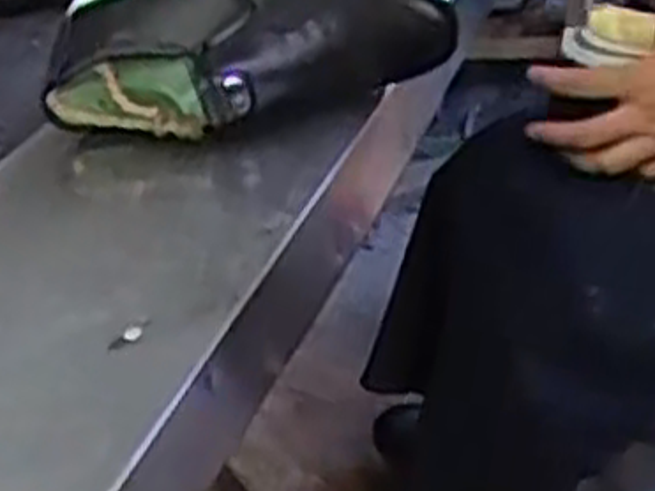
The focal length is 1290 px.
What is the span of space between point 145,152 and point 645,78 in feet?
1.19

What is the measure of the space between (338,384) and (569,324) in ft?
2.21

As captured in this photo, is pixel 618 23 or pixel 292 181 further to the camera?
pixel 618 23

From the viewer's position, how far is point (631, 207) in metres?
0.95

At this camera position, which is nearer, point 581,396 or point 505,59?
point 581,396

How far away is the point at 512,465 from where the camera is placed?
1.04m

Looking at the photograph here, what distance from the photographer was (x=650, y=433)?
98.3cm

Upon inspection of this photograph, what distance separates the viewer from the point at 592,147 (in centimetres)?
95.8

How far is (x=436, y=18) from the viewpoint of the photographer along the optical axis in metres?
0.80

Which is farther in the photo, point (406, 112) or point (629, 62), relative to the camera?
point (629, 62)

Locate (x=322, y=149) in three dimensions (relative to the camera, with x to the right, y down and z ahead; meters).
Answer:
(-0.003, -0.060, 0.804)

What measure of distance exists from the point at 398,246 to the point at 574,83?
2.736 feet

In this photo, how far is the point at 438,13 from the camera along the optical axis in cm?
80.0

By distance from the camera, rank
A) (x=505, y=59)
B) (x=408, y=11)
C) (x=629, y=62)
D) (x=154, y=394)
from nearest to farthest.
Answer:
(x=154, y=394), (x=408, y=11), (x=629, y=62), (x=505, y=59)

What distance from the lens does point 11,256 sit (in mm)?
697

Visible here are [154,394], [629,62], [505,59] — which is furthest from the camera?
[505,59]

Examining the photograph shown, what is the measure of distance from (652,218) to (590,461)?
0.19 m

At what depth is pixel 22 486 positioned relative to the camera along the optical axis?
52.1 cm

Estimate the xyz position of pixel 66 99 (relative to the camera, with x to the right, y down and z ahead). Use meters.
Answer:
(-0.167, -0.093, 0.817)

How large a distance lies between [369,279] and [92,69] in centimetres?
94.5

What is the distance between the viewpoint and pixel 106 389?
57.9 cm

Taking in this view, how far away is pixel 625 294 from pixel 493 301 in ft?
0.34

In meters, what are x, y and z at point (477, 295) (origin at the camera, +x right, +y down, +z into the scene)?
(0.117, 0.039, 1.016)
